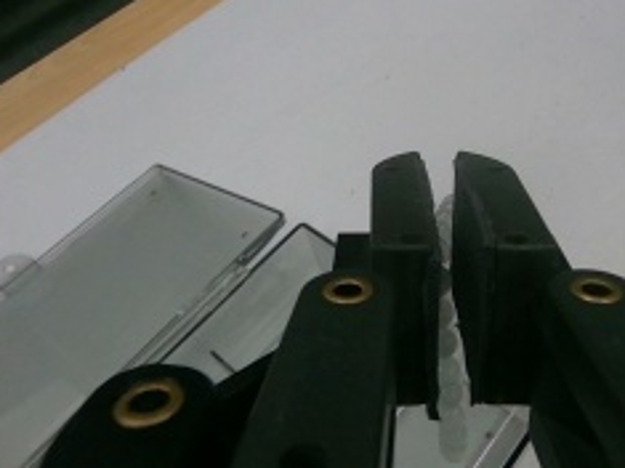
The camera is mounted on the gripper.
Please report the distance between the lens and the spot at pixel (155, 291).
approx. 0.300 metres

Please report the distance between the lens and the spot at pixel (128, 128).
approx. 0.377 metres

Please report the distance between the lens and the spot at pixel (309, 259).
approx. 0.260 metres

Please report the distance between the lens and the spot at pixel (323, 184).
approx. 0.319 metres

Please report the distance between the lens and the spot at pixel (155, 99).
approx. 0.389 metres

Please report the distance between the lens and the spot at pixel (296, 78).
approx. 0.376 metres

